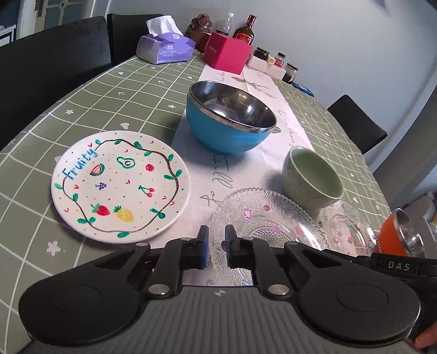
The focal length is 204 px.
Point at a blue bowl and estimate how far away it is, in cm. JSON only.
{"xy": [229, 122], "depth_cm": 22.3}
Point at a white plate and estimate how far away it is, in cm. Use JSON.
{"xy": [120, 182], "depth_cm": 19.1}
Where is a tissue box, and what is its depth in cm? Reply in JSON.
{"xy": [164, 49], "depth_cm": 45.2}
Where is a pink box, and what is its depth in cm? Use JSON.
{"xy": [229, 53], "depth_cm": 58.4}
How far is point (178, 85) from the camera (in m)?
0.416
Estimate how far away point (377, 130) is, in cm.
57.7
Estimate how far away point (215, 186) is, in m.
0.246
